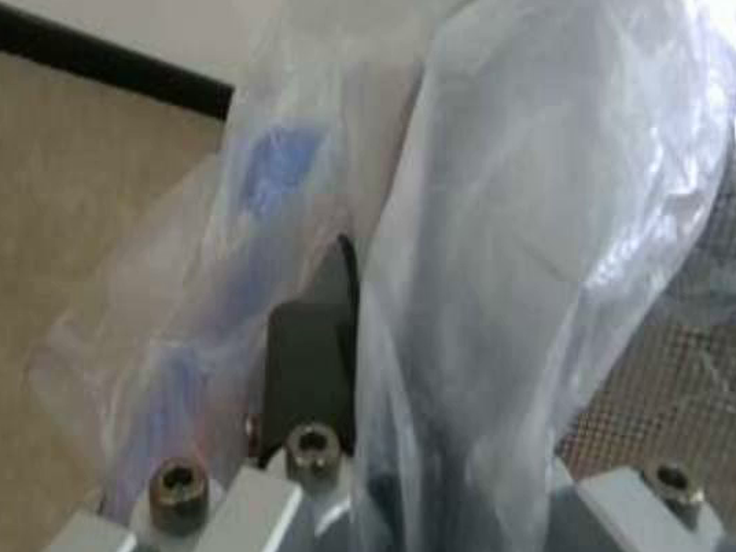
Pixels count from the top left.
Q: Camera-to-spot at 72,175 range in centimeters?
A: It's about 81.1 cm away.
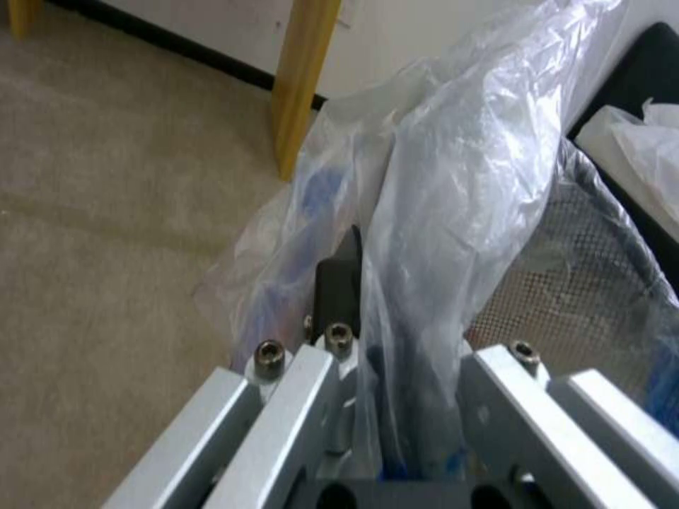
Q: Camera-to-spot at 54,196 range in centimeters?
A: It's about 67.1 cm away.
